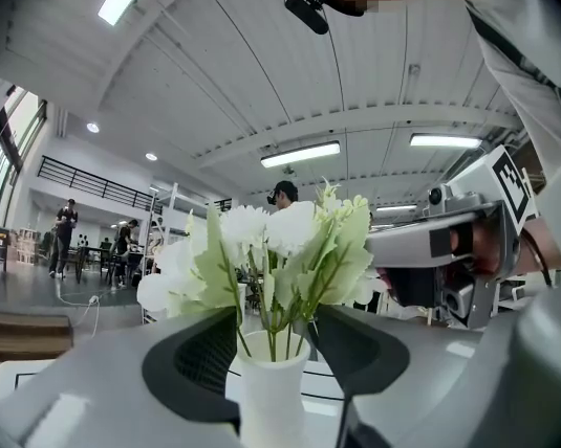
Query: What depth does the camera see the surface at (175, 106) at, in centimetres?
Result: About 159.8 centimetres.
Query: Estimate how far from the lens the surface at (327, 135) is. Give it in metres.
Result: Around 2.274 metres.
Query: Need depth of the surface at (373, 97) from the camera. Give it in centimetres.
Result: Roughly 152.8 centimetres.
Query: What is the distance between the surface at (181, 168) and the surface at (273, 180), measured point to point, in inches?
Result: I'd say 78.0 inches.
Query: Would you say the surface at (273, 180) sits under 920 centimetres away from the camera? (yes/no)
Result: Yes
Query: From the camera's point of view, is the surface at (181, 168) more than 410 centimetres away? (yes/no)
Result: No
